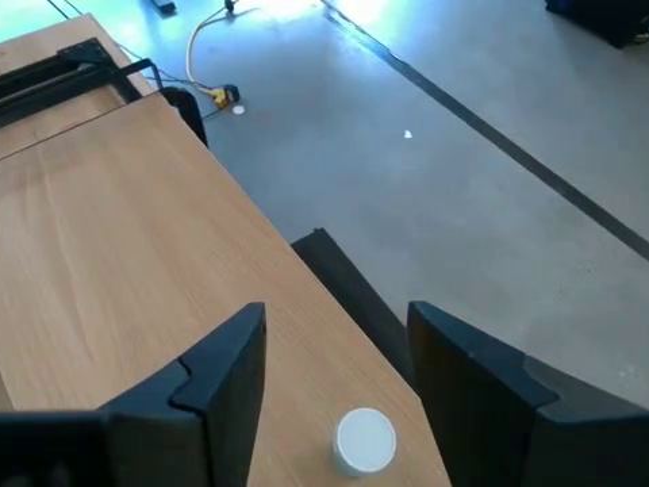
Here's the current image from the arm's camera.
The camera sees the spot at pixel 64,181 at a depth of 13.2 inches.
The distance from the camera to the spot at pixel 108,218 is 12.6 inches.
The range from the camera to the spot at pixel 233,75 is 78.5 inches.
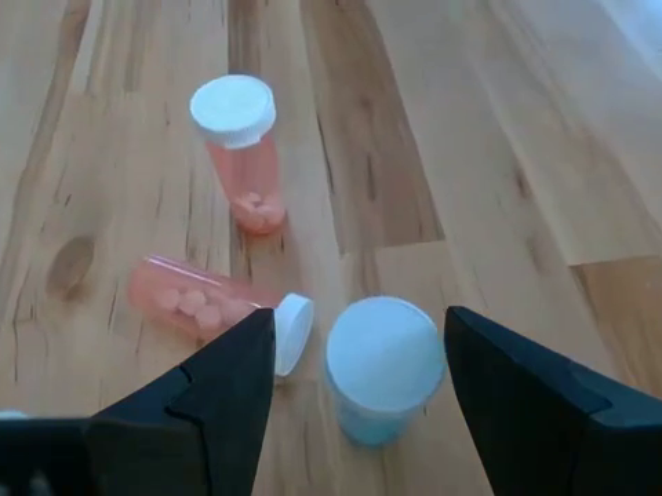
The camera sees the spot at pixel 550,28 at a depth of 10.1 inches.
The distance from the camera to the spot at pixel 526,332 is 6.4 inches.
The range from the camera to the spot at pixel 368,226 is 7.4 inches.
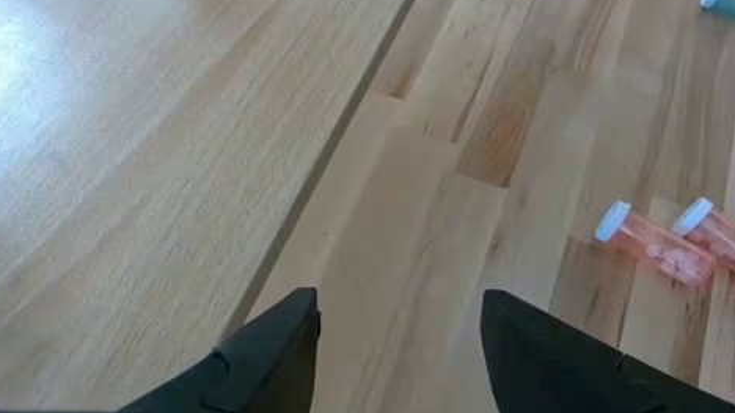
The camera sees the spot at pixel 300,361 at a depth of 3.3 inches.
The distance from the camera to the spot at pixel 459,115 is 14.5 inches.
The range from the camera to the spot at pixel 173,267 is 6.4 inches.
